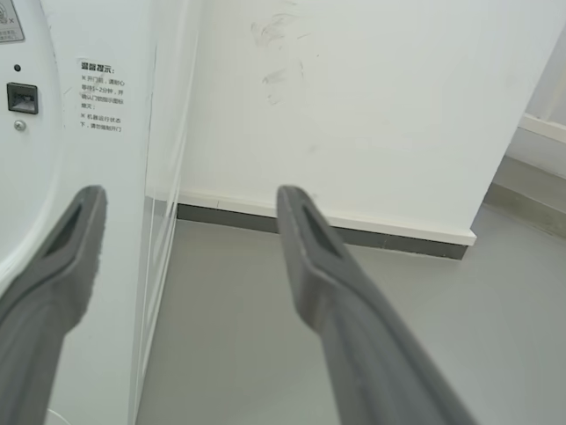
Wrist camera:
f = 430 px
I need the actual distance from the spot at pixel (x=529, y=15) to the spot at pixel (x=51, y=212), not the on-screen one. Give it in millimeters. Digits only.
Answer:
913
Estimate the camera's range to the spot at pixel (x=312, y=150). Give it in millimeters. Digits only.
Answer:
973
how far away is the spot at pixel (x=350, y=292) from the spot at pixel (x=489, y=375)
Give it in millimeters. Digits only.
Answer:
882
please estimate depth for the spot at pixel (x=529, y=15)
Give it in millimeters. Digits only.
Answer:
867
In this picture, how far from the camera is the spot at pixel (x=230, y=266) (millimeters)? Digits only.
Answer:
944
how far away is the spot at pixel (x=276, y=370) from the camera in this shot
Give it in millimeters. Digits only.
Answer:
750
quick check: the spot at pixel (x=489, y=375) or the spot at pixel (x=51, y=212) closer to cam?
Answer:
spot at pixel (x=51, y=212)
